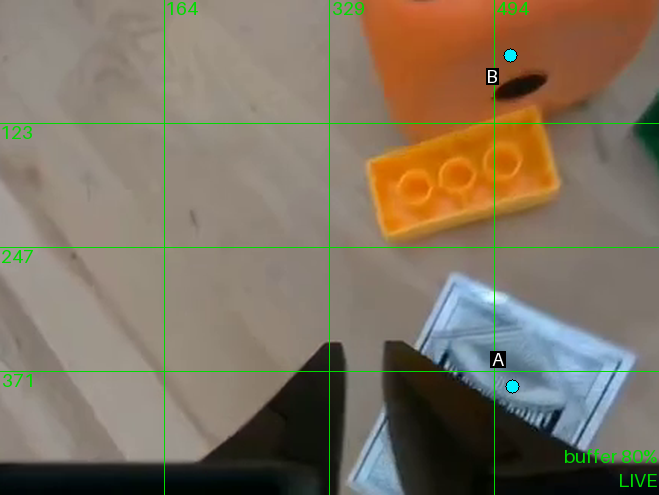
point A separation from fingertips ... 9 cm
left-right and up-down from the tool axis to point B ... right 5 cm / up 7 cm
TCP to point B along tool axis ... 6 cm
